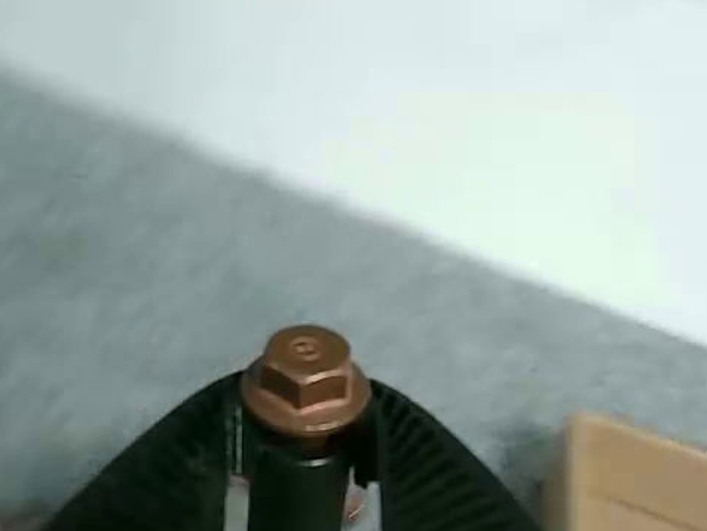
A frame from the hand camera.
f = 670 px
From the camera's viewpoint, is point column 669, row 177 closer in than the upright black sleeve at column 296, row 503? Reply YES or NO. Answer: NO.
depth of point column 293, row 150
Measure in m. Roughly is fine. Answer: Around 0.50 m.
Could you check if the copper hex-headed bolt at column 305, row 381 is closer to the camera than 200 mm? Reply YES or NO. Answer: YES.
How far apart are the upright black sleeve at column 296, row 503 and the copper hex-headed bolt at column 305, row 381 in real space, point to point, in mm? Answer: Approximately 24 mm.
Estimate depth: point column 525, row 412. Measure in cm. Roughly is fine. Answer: It's about 35 cm away.
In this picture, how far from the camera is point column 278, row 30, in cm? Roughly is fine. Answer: I'd say 46 cm.
